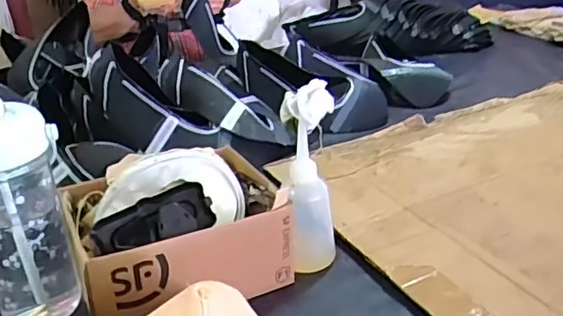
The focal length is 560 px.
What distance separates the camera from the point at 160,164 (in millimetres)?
592

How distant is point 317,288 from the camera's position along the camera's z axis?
0.597 m

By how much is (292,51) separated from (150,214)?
575 mm

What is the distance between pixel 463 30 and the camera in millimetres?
1317

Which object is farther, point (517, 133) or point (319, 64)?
point (319, 64)

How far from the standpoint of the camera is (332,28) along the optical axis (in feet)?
4.456

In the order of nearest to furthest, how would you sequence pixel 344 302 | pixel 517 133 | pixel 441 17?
pixel 344 302, pixel 517 133, pixel 441 17

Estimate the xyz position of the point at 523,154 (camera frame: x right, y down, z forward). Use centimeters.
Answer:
(35.3, -0.4, 81.7)

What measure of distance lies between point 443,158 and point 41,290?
1.856 feet

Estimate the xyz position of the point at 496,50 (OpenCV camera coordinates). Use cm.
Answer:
(51.7, -25.9, 135.0)

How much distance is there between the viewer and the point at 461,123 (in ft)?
3.111

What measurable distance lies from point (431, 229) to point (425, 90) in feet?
1.452

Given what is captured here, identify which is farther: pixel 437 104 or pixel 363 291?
pixel 437 104

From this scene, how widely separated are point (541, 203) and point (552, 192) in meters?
0.032

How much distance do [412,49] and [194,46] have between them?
56.1cm

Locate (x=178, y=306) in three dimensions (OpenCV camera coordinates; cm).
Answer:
(-7.0, 10.2, 38.3)

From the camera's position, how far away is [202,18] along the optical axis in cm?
133.9

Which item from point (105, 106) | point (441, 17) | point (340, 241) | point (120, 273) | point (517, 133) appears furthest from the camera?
point (441, 17)

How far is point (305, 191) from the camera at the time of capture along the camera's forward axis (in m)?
0.602

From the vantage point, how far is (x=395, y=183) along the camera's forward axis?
2.509 feet

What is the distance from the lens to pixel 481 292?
55.5 cm

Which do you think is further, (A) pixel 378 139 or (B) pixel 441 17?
(B) pixel 441 17

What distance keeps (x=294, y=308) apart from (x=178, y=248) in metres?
0.140
